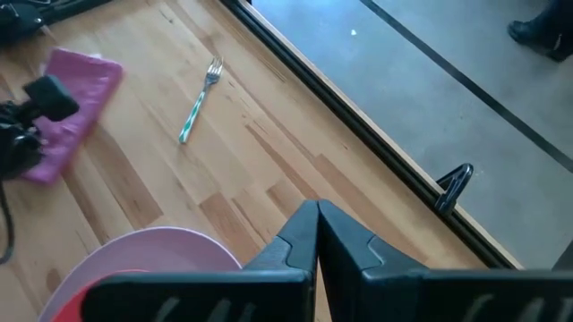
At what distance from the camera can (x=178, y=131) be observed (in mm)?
486

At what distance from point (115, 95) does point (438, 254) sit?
589 mm

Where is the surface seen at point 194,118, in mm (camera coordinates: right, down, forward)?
(-165, -76, 499)

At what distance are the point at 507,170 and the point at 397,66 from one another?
2.561 ft

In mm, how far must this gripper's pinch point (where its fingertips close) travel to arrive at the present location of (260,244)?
330

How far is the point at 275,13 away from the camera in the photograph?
178.0cm

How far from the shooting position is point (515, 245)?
1.262 metres

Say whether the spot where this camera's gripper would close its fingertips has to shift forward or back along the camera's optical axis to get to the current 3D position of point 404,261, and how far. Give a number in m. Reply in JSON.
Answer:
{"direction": "back", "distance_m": 0.046}

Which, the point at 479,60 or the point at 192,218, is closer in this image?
the point at 192,218

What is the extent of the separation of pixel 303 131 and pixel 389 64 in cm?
137.0

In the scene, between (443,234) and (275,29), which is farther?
(275,29)

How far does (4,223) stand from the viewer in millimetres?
402

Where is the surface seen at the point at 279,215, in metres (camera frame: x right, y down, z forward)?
(-0.017, 0.079, 0.440)

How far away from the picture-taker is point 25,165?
0.314 m

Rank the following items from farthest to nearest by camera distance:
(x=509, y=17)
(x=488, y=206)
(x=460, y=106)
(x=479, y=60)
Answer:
(x=509, y=17) → (x=479, y=60) → (x=460, y=106) → (x=488, y=206)

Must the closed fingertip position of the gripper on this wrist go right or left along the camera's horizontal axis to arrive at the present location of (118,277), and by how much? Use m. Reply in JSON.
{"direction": "left", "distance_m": 0.032}

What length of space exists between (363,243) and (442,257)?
434 millimetres

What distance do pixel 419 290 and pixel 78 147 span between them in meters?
0.552

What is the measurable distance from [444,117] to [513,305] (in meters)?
1.697

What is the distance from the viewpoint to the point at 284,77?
1.810ft

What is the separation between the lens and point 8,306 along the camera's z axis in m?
0.361

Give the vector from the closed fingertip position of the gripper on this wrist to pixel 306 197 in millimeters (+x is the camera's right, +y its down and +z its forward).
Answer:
(14, 35, 346)

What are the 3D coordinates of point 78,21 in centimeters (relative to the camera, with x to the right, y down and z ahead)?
(-42.2, -27.9, 57.1)

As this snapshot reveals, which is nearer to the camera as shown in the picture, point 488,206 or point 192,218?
point 192,218

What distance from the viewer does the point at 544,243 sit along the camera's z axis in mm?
1274

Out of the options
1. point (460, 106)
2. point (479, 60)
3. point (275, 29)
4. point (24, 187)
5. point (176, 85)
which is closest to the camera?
point (24, 187)

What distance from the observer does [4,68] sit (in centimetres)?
50.9
